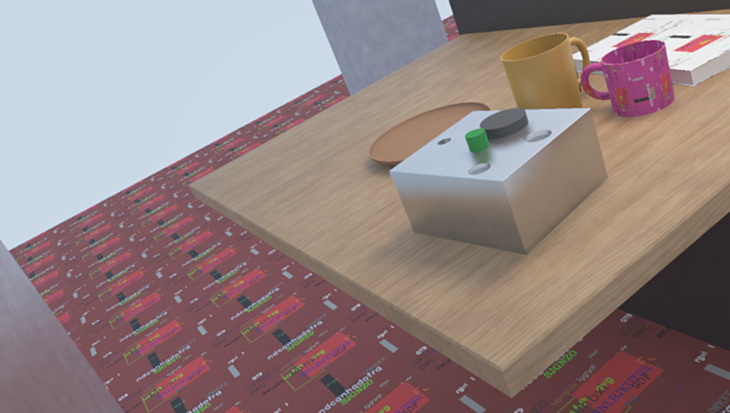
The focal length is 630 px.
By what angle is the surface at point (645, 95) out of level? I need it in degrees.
89
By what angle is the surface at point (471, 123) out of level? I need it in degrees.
0
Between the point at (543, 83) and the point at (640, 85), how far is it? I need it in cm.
11.7
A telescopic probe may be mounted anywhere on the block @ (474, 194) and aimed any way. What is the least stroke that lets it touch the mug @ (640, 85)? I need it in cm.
13.8
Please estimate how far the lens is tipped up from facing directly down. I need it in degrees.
67
